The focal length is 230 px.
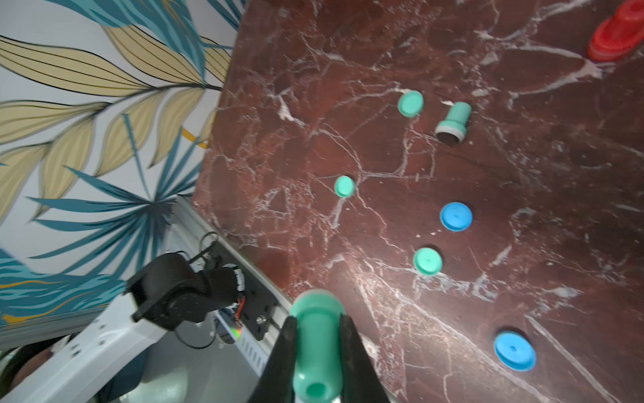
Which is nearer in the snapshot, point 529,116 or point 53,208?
point 529,116

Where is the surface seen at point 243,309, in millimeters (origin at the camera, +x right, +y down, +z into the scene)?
(-126, 177, 387)

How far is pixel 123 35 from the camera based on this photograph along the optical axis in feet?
1.38

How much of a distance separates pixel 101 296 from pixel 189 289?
440 mm

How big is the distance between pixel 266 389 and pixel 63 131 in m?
0.58

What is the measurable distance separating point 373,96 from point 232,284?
1.126 feet

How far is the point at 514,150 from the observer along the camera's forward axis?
0.685ft

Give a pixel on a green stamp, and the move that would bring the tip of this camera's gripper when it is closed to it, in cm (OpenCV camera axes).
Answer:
[316, 348], offset (-0.1, -0.2, -1.7)

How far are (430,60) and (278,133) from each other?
0.801ft

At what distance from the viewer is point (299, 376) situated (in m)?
0.07

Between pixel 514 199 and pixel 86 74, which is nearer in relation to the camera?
pixel 514 199

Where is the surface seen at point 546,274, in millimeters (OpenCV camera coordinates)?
(194, 60, 190)

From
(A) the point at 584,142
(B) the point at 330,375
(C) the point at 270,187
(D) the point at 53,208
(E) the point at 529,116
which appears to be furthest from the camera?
(D) the point at 53,208

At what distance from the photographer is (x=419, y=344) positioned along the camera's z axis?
239mm

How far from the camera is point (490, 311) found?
0.21 metres

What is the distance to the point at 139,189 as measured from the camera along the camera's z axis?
52.7cm

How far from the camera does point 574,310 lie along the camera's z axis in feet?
0.59

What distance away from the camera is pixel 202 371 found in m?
0.45
